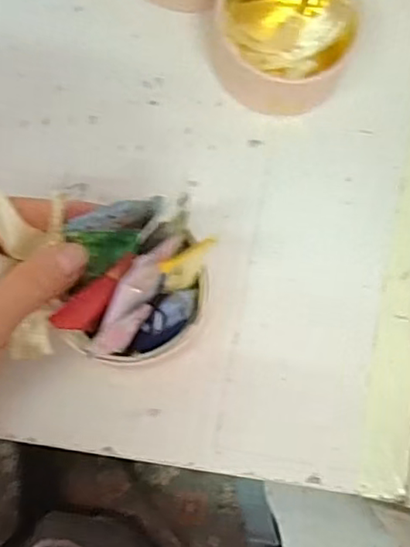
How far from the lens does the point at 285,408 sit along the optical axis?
35.3 cm

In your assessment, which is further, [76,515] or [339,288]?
[76,515]

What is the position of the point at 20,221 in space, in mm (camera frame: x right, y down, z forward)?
(-83, -23, 283)

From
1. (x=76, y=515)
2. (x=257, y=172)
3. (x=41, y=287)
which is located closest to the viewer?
(x=41, y=287)

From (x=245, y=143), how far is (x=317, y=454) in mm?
191

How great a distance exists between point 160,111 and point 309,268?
131 millimetres

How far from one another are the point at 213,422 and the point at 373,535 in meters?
0.856

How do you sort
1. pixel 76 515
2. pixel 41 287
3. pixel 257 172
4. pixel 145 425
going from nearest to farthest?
pixel 41 287
pixel 145 425
pixel 257 172
pixel 76 515

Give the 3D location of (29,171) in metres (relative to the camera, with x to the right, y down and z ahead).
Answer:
(-0.100, -0.057, 0.361)

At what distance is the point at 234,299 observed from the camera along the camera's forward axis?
0.361m

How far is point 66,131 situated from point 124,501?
1.022ft

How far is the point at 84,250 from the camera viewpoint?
0.292 meters

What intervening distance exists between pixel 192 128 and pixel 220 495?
1.028ft

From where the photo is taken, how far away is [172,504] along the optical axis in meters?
0.513

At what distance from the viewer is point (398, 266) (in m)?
0.375

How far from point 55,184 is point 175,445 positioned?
16.5 cm

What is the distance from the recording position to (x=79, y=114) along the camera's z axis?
0.374m

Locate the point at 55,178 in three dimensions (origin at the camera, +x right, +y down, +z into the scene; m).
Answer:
(-0.086, -0.054, 0.363)

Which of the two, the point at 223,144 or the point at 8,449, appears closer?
the point at 223,144

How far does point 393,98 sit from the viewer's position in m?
0.400

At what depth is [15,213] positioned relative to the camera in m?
0.282

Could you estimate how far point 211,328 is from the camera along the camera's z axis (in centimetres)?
35.6

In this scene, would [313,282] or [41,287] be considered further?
[313,282]
